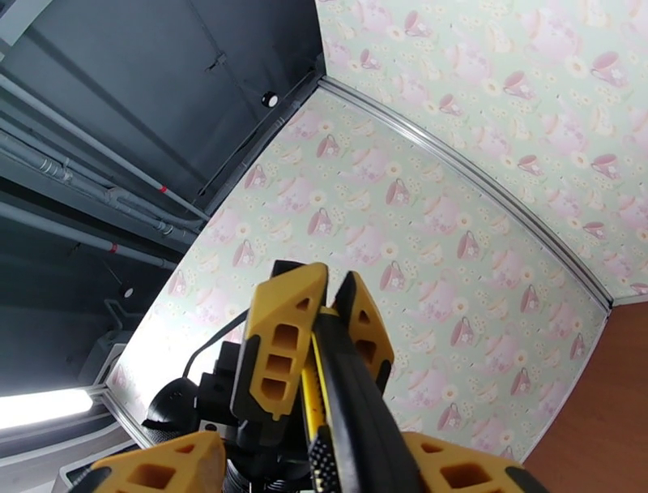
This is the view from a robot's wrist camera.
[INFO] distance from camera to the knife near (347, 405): 75 millimeters
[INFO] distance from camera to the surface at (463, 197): 727 millimeters
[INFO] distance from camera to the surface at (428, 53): 493 millimeters
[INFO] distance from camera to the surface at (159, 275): 3634 millimeters
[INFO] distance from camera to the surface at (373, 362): 137 millimeters
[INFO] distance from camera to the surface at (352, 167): 788 millimeters
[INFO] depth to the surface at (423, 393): 678 millimeters
